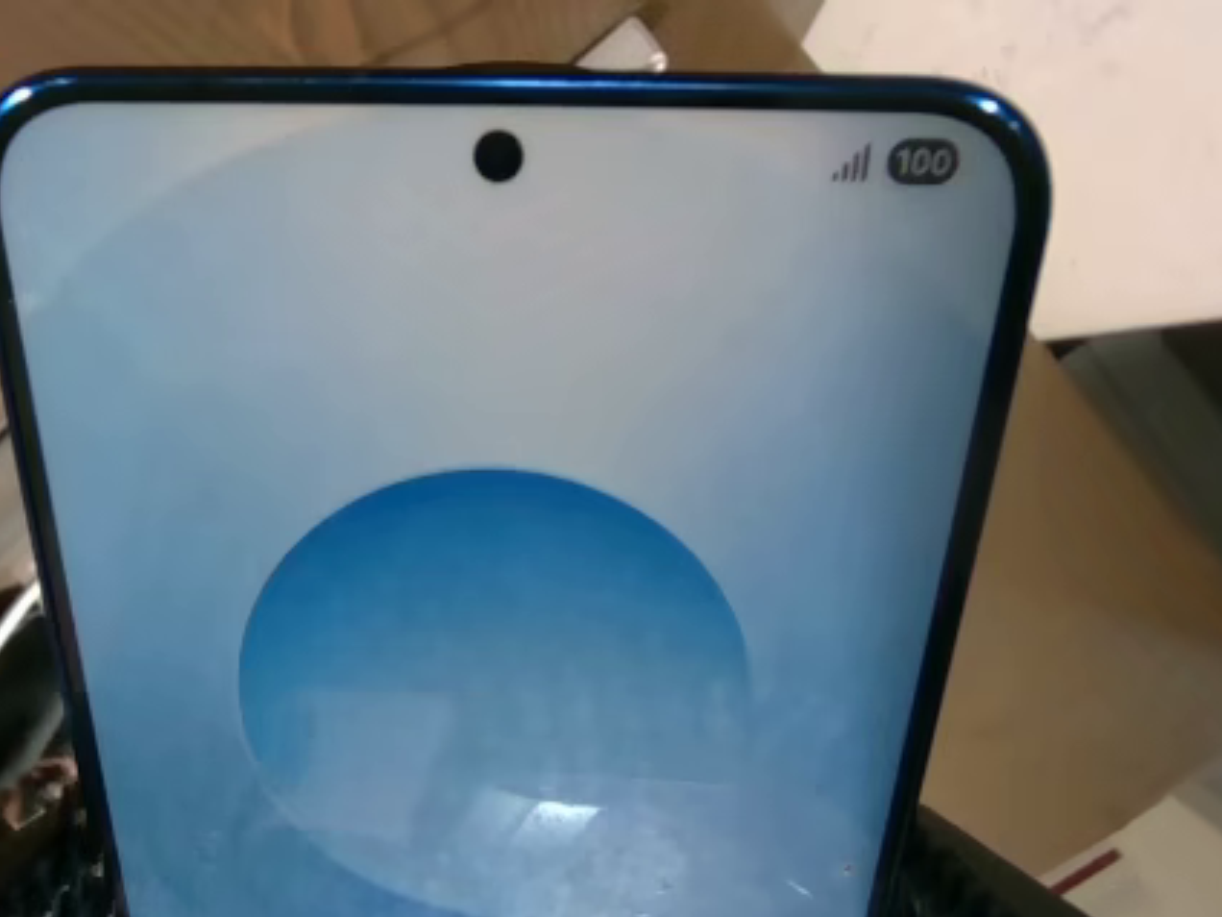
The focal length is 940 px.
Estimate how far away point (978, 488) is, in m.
0.073
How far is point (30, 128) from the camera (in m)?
0.066
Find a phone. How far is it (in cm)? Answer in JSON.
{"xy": [508, 359], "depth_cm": 7.0}
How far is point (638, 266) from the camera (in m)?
0.068
